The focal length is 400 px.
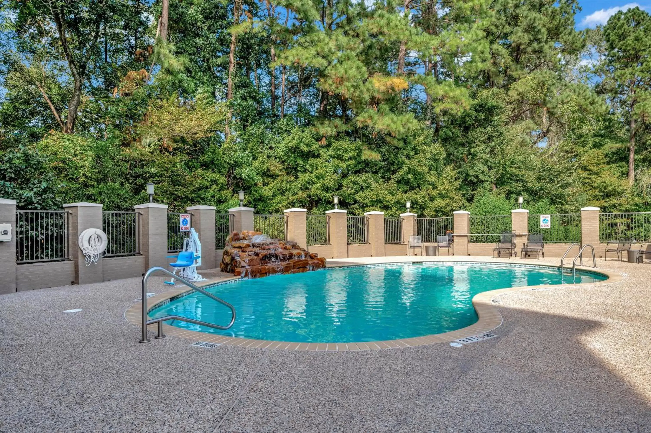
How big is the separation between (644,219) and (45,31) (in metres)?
28.1

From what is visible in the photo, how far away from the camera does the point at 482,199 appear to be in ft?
69.2

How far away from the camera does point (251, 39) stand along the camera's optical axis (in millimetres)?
24000

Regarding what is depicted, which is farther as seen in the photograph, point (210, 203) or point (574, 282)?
point (210, 203)

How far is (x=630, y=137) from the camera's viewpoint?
2522cm

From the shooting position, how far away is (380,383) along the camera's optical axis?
331cm

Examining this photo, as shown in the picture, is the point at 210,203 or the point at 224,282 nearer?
the point at 224,282

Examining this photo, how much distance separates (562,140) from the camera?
27000 mm

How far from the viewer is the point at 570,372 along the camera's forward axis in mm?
3529

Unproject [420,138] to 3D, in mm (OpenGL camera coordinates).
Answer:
(5523, 4584, -23141)

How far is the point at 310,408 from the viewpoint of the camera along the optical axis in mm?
2844

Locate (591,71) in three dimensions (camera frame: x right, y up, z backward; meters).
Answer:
(18.15, 9.92, -27.03)

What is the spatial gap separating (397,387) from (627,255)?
14107 mm

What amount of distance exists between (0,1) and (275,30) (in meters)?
11.4

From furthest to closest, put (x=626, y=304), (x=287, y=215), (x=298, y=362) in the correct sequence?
(x=287, y=215), (x=626, y=304), (x=298, y=362)

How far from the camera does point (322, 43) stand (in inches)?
747

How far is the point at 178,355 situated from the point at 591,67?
33.0 meters

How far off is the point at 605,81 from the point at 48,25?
1282 inches

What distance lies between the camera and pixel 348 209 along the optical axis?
21.8 meters

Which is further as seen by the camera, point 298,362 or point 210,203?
point 210,203

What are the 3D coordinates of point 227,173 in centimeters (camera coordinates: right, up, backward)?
(-520, 230, -2108)

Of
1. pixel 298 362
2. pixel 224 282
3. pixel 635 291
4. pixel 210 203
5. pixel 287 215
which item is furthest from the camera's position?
pixel 210 203

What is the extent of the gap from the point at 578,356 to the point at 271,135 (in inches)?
804
